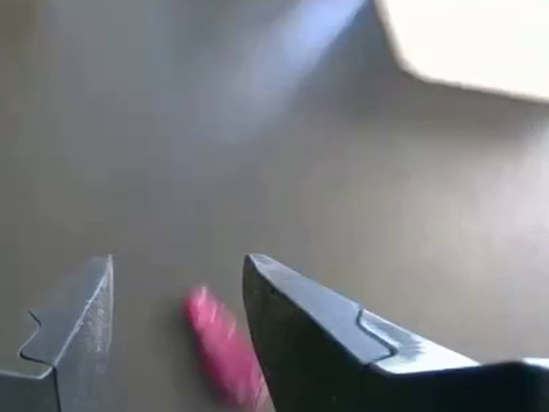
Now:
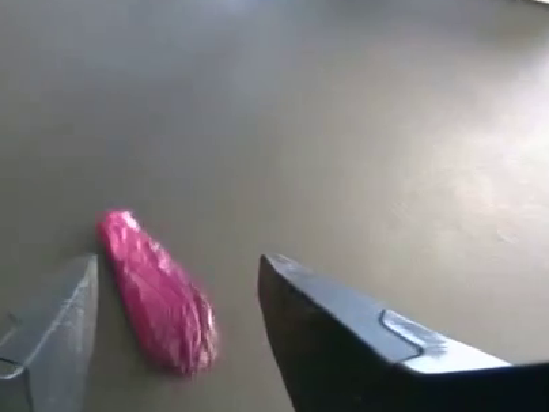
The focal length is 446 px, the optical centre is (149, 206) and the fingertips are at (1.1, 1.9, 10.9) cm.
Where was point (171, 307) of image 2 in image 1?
[240, 361]
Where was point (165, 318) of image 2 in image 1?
[235, 369]
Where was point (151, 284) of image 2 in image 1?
[222, 347]
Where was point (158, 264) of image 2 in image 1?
[231, 328]
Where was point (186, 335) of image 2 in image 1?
[251, 380]
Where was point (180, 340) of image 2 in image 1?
[246, 385]
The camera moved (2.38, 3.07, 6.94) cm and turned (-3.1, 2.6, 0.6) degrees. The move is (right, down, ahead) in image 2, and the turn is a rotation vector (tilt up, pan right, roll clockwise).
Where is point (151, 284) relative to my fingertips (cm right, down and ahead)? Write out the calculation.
In image 1: (222, 347)
Lens distortion: small
Corrected for the turn = (222, 347) rotated by (3.1, -2.6, -0.6) degrees = (202, 319)
Parallax in x = 202 - 151 = 51 px
Pixels from centre = 202 - 149 = 53 px
Depth = (focal length * move right - pixels from centre * move ahead) / parallax = (446 * 2.38 - 53 * 6.94) / 51 = (1061.48 - 367.82) / 51 = 693.66 / 51 = 13.6 cm
Right of the camera = (x - centre x) * depth / focal length = (151 - 149) * 13.6 / 446 = 0.1 cm
Down from the camera = (y - centre y) * depth / focal length = (284 - 206) * 13.6 / 446 = 2.4 cm
From the fingertips = (right, down, depth) - fingertips = (0.1, 2.4, 13.6) - (1.1, 1.9, 10.9) = (-1.0, 0.5, 2.7) cm
Would closing now pinch that exact spot? no
